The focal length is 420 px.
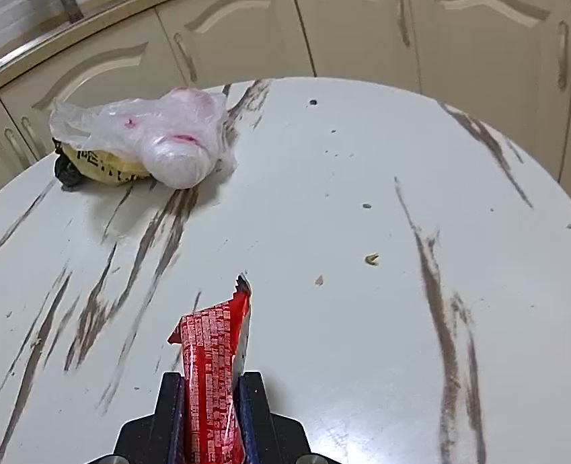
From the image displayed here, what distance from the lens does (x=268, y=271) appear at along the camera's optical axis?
0.21 m

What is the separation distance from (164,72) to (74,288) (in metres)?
0.89

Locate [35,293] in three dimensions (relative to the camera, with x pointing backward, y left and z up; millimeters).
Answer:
(-242, 167, -39)

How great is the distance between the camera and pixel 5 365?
0.20 m

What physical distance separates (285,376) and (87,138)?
8.11 inches

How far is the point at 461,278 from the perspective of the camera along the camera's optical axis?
0.604 ft

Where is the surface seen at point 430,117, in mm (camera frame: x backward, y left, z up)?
(-298, -113, 88)

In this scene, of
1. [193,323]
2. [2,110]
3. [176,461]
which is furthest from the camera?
[2,110]

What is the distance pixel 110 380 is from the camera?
17.8cm

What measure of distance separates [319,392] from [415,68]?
101.1cm

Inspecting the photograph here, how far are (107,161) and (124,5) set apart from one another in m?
0.78

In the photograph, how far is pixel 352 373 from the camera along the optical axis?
0.16m

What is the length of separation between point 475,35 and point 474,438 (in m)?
0.91

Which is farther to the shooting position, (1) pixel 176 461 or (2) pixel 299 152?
(2) pixel 299 152

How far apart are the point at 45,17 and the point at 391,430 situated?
1.55 m

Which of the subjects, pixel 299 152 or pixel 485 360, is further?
pixel 299 152

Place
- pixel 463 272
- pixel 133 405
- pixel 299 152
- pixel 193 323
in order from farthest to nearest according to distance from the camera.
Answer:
pixel 299 152 → pixel 463 272 → pixel 133 405 → pixel 193 323

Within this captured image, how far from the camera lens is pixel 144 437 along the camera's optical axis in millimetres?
79

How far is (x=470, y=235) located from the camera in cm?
20.3

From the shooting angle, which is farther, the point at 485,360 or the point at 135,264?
the point at 135,264

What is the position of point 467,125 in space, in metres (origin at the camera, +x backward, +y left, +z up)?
(-0.281, -0.136, 0.080)

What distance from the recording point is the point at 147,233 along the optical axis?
0.26 metres

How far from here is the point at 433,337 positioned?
0.17 metres
